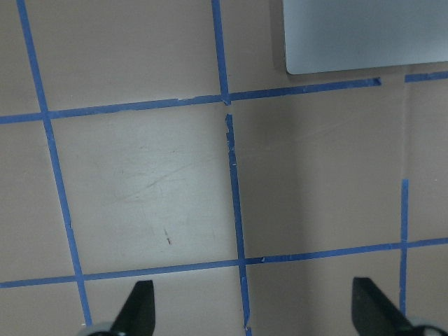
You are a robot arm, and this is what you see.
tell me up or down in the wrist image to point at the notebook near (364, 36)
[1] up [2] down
1
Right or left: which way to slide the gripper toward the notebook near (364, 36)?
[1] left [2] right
2
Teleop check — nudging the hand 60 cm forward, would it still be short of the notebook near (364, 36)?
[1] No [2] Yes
1
